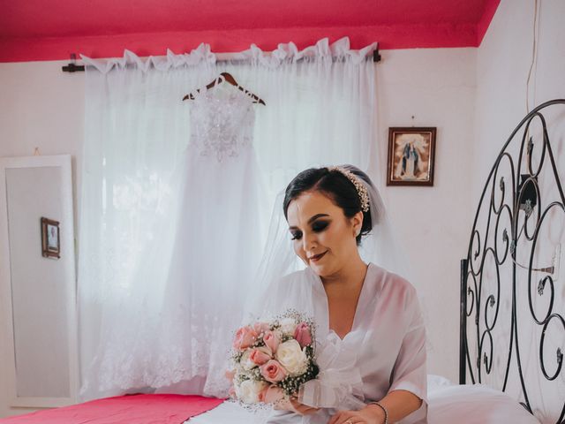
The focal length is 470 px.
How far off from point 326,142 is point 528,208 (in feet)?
4.73

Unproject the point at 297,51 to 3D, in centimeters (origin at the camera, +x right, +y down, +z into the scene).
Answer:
(10, -102, 298)

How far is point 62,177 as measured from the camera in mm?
3211

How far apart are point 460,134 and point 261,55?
1354 millimetres

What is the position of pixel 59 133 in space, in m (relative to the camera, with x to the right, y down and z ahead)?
(-1.56, -0.55, 3.26)

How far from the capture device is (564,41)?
4.91 feet

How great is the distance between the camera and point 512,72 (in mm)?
2111

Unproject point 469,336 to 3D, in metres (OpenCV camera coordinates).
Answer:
(1.12, 0.75, 2.80)

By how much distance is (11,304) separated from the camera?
326 centimetres

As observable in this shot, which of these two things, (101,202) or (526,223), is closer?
(526,223)

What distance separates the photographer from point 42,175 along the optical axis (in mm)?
3234

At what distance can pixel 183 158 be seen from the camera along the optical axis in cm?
298

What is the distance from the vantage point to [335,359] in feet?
4.54

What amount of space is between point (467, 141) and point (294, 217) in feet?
5.86

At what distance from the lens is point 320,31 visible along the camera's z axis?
3.03 meters

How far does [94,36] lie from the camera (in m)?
3.24

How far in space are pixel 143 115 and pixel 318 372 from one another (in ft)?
7.64

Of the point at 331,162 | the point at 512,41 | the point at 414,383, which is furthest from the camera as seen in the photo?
the point at 331,162

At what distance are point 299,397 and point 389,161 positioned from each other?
1955 millimetres

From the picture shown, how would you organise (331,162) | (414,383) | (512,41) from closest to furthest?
(414,383), (512,41), (331,162)

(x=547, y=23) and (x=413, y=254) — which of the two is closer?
(x=547, y=23)

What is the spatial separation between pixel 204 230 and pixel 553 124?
2.00 meters

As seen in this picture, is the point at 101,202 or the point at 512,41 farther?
the point at 101,202
